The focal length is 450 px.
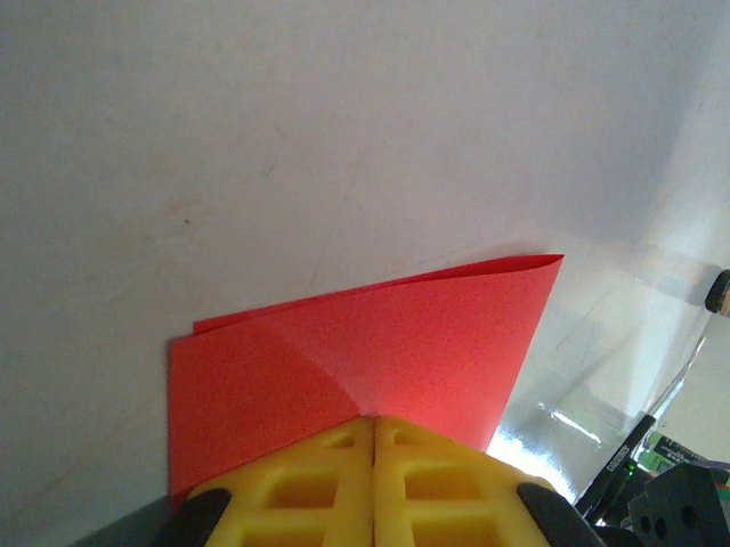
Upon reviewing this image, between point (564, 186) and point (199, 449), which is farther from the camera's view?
point (564, 186)

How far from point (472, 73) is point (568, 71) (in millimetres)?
33

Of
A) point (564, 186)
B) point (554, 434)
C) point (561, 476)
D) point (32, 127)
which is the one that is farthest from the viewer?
point (561, 476)

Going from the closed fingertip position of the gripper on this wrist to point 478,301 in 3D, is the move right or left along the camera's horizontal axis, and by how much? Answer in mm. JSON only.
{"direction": "right", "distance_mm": 24}

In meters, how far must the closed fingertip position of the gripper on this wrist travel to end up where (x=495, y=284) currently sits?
0.044

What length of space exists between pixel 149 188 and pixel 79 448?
0.032 metres

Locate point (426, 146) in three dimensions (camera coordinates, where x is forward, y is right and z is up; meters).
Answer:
(0.071, 0.010, 0.020)

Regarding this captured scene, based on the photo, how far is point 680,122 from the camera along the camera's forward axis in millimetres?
157

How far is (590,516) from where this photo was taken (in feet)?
1.354

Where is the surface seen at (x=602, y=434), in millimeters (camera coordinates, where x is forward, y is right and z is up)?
(323, 172, -118)

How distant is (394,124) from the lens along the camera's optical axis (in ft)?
0.214

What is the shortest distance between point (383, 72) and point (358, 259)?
0.090ft

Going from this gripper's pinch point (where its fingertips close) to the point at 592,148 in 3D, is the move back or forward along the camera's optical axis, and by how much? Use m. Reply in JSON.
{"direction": "forward", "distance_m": 0.021}

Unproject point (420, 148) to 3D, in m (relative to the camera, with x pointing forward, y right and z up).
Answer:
(0.071, 0.009, 0.020)

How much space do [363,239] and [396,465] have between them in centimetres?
3.6

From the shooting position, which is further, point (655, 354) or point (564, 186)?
point (655, 354)

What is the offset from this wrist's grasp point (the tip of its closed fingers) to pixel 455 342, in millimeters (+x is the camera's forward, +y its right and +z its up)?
(9, 19, 19)

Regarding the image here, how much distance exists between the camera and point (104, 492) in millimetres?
56

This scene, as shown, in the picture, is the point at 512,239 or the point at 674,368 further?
the point at 674,368

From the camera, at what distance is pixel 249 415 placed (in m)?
0.068

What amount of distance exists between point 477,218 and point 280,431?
55mm

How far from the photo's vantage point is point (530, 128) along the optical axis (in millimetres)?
91

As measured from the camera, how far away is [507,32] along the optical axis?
0.074 metres

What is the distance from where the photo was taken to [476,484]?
0.067 meters

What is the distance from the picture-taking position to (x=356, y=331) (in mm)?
78

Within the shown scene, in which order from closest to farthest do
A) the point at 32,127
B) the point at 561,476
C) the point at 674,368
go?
the point at 32,127
the point at 561,476
the point at 674,368

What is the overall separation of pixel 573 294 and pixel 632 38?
0.254 ft
